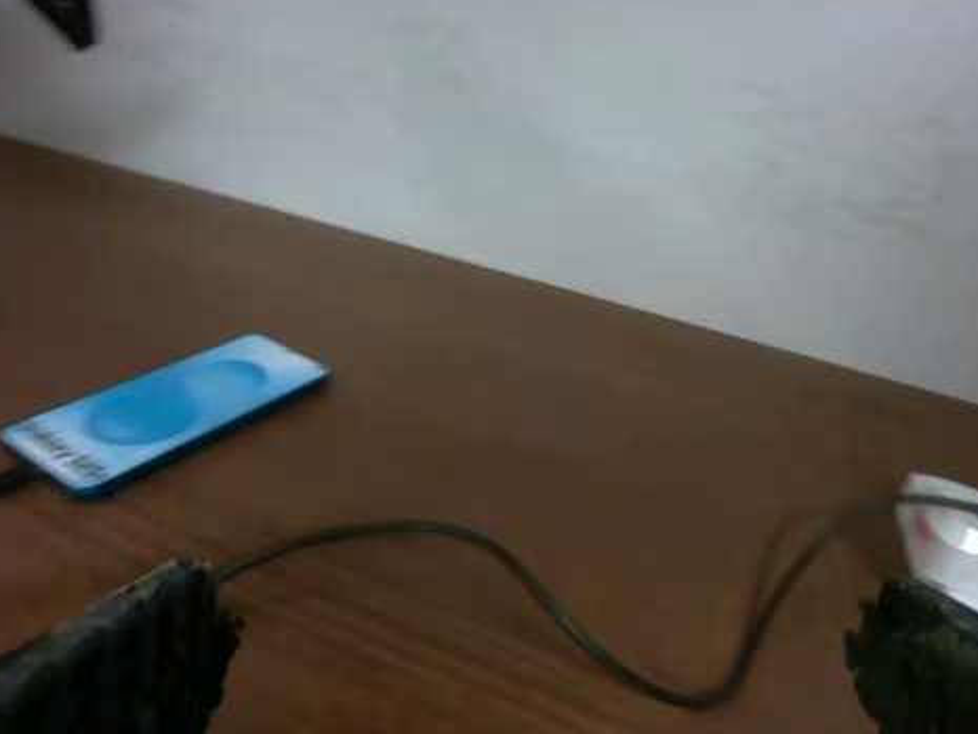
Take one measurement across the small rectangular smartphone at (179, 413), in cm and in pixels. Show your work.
Actual size: about 15.6 cm
Opposite edges: (38, 467), (313, 362)
Size in pixels = sqrt((313 - 38)^2 + (467 - 362)^2) = 294 px
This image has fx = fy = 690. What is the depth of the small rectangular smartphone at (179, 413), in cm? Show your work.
Distance = focal length * actual size / size in pixels = 690 * 15.6 / 294 = 36.6 cm
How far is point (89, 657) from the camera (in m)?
0.068
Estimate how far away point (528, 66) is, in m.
0.573
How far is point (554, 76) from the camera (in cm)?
57.1
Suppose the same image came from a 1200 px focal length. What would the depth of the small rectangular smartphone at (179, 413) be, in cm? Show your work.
Distance = focal length * actual size / size in pixels = 1200 * 15.6 / 294 = 63.7 cm
